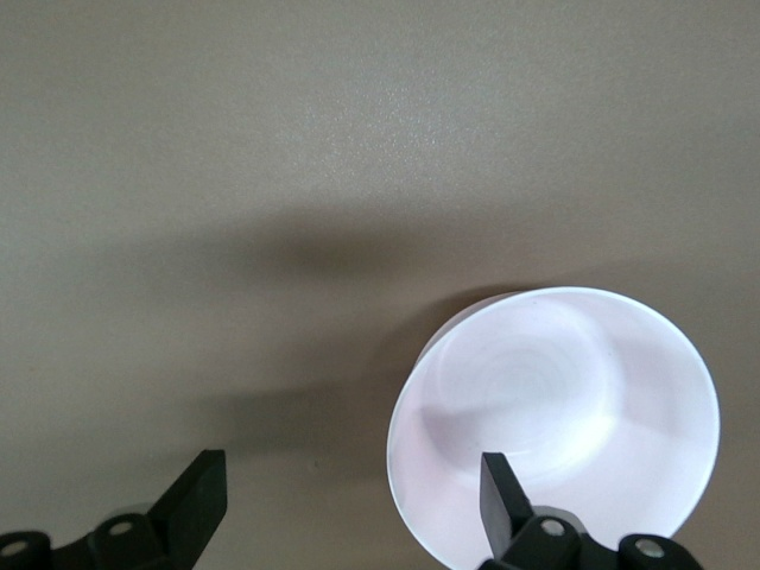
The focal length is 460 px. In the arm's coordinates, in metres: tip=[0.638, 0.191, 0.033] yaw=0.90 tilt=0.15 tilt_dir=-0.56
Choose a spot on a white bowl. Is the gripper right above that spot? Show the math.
White bowl: pixel (574, 380)
Going straight down, the gripper lands at: (359, 403)
Gap right in the image ≈ 0.098 m
Gap up in the image ≈ 0.009 m
Image right, in the arm's axes = (cos(yaw), sin(yaw)) = (cos(0.90), sin(0.90)) = (0.622, 0.783)
Image up, in the arm's axes = (-sin(yaw), cos(yaw)) = (-0.783, 0.622)
Move = gap right × image right + gap up × image up = 0.098 × (0.622, 0.783) + 0.009 × (-0.783, 0.622) = (0.054, 0.082) m
Goal = tip + move = (0.638, 0.191) + (0.054, 0.082) = (0.692, 0.273) m
Length of the move = √(0.054² + 0.082²) = 0.098 m
Lined up (within 0.02 m)? 0.098 ≥ 0.02, so no
